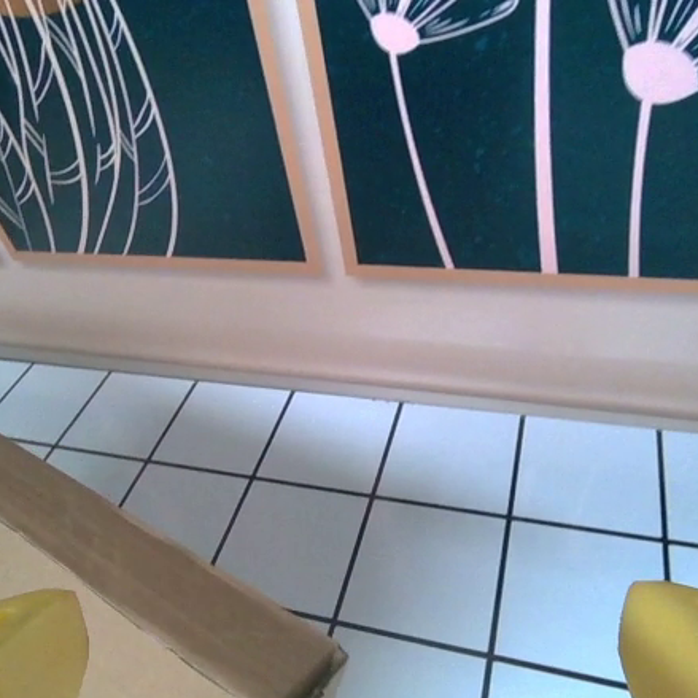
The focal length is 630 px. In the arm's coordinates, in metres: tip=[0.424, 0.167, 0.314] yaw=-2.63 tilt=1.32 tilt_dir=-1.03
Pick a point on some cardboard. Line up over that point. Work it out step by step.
Cardboard: at (236, 684)
Going straight down, the gripper lands: below the image
Error right in the image ≈ -0.052 m
Error up in the image ≈ 0.041 m
Image right, in the arm's axes = (cos(yaw), sin(yaw)) = (cos(-2.63), sin(-2.63)) = (-0.872, -0.490)
Image up, in the arm's axes = (-sin(yaw), cos(yaw)) = (0.490, -0.872)
Move = error right × image right + error up × image up = -0.052 × (-0.872, -0.490) + 0.041 × (0.490, -0.872) = (0.065, -0.010) m
Target = tip + move = (0.424, 0.167) + (0.065, -0.010) = (0.489, 0.157) m
Length of the move = √(0.065² + (-0.010)²) = 0.066 m
Lined up before moving (within 0.02 m)? 0.066 ≥ 0.02, so no
